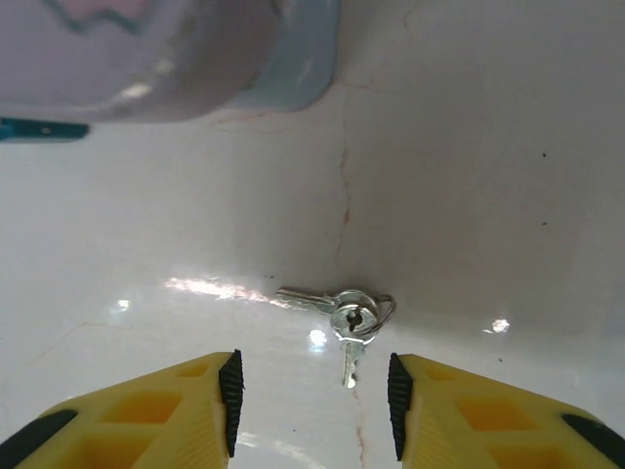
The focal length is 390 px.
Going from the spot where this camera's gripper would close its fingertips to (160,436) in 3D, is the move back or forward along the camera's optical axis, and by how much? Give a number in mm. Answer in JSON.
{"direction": "back", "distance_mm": 36}

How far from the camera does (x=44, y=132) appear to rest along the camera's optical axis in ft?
0.360

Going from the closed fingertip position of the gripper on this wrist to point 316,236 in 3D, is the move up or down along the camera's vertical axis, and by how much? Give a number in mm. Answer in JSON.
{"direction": "up", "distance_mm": 33}

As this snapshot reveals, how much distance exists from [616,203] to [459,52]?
5.3cm

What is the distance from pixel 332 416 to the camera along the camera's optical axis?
0.414ft

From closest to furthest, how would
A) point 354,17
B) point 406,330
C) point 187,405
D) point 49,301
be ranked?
point 187,405, point 354,17, point 406,330, point 49,301

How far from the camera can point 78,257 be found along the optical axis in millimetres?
128

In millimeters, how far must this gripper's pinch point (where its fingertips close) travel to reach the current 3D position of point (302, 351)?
28

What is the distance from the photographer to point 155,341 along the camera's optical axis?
13.2 centimetres

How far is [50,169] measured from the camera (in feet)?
0.397

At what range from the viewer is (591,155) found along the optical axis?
9.1 cm

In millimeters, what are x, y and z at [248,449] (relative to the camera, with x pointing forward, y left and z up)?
(137, 22, -78)

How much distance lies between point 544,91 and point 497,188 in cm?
2.4

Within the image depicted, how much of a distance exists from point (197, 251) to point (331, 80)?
6.4cm

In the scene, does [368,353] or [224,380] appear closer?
[224,380]

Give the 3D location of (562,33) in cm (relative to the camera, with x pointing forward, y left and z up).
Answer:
(8.5, -5.6, 4.5)

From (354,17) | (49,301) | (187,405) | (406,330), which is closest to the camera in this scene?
(187,405)

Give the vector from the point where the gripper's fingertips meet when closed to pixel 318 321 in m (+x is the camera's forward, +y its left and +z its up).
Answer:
(0.023, -0.001, 0.007)

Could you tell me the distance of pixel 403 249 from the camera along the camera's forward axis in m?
0.106

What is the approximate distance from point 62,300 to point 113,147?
6.1 centimetres

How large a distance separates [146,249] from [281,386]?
0.205ft

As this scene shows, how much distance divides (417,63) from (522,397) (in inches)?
2.99

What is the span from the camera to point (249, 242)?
11.5 cm

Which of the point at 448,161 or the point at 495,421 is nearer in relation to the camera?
the point at 495,421

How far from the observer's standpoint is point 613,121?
3.46 inches

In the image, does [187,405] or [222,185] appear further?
[222,185]

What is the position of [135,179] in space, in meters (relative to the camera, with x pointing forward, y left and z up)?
(0.116, 0.053, 0.017)
